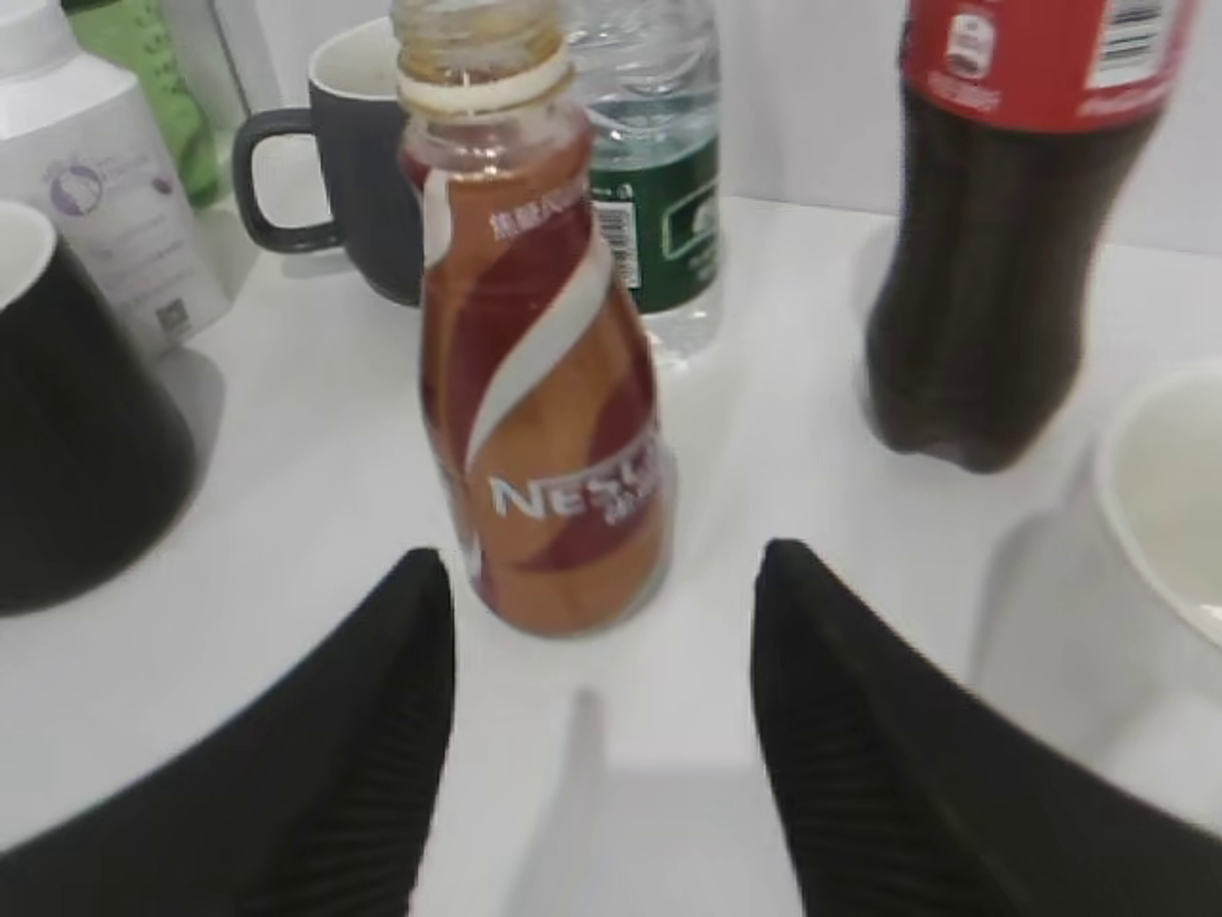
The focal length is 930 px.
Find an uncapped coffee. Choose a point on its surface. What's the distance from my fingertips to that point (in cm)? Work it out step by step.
Where the fingertips would meet: pixel (606, 620), depth ≈ 12.1 cm
Uncapped coffee: pixel (547, 383), depth ≈ 19.2 cm
Ahead = object depth - fingertip depth = 19.2 - 12.1 = 7.1 cm
Right of the fingertips ≈ -1.3 cm
Down from the fingertips ≈ -3.4 cm
Straight-line distance = sqrt(ahead^2 + right^2 + down^2) = sqrt(7.1^2 + (-1.3)^2 + (-3.4)^2) = 8.0 cm
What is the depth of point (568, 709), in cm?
22.6
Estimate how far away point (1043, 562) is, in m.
0.254
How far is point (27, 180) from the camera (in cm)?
30.9
